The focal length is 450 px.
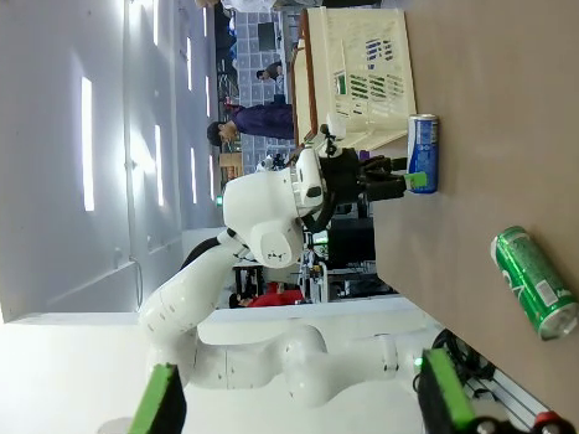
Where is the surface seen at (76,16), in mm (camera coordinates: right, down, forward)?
(-1555, -1488, 2824)

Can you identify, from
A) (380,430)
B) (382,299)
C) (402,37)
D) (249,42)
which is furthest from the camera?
(249,42)

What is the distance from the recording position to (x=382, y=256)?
115.4cm

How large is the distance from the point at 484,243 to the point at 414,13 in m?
0.456

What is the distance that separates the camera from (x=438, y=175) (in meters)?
0.756

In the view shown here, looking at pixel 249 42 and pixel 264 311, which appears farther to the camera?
pixel 249 42

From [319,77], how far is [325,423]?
172.3cm

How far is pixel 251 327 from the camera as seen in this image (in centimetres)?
197.8

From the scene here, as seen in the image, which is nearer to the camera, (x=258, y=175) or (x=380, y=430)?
(x=258, y=175)

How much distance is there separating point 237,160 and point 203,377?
5666 mm

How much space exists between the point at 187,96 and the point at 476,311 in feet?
19.568

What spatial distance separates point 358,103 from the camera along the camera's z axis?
81.7 cm

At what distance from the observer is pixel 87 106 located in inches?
123.27

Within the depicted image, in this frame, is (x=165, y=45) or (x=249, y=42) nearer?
(x=165, y=45)

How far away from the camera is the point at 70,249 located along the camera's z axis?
274.7cm

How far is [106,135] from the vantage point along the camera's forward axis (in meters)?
3.518

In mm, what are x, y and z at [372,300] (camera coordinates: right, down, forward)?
(437, 436, 2295)

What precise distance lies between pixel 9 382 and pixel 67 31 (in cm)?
233.0

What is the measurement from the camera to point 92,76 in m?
3.193

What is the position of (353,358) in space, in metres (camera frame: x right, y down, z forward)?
(0.153, 0.331, 1.009)

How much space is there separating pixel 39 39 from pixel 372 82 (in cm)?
240.0

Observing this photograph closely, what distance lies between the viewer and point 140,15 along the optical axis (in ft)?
14.213

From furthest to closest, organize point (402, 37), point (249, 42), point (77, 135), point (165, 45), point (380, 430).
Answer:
point (249, 42) > point (165, 45) > point (77, 135) > point (380, 430) > point (402, 37)
